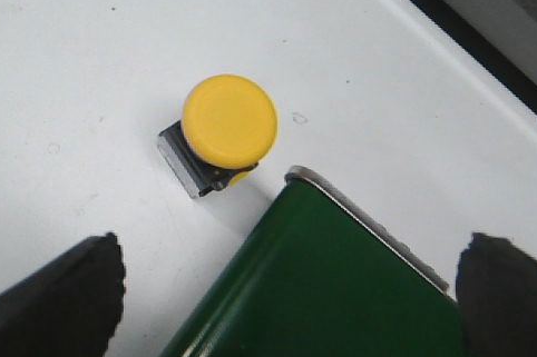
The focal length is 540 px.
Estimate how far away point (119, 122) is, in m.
0.271
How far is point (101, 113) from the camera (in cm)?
26.9
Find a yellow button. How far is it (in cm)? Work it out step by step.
Position in the image: (230, 124)
Edge pixels: (182, 121), (276, 121)
Apparent size = 276 - 182 = 94 px
Physical size: about 3.7 cm
Depth = focal length * physical size / apparent size = 540 * 3.7 / 94 = 21.3 cm
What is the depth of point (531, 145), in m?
0.358
